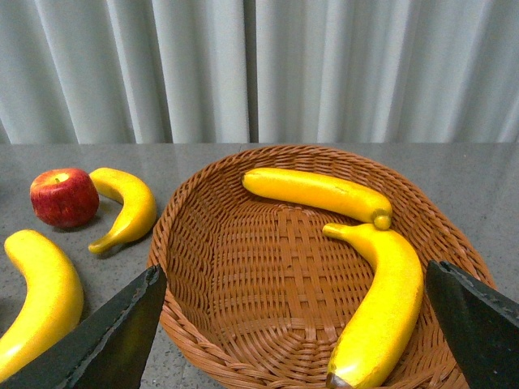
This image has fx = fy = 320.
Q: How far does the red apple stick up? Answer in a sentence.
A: I'd say 6.5 centimetres.
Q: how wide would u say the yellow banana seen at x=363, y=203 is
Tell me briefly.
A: Around 3.8 centimetres, I'd say.
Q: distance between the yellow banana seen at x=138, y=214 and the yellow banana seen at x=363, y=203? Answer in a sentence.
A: They're about 24.7 centimetres apart.
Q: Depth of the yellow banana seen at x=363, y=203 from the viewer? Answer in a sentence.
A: The yellow banana seen at x=363, y=203 sits about 33.9 centimetres away.
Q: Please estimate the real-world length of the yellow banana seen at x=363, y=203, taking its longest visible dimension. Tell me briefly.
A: Around 17.5 centimetres long.
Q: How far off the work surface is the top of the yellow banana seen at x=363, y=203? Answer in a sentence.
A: It reaches 5.6 centimetres.
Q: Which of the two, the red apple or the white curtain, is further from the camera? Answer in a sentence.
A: It would be the white curtain.
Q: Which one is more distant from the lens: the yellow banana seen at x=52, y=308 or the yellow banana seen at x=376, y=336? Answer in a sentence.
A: The yellow banana seen at x=52, y=308 lies farther out.
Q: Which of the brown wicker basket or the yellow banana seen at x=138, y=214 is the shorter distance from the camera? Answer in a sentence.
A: The brown wicker basket is nearer.
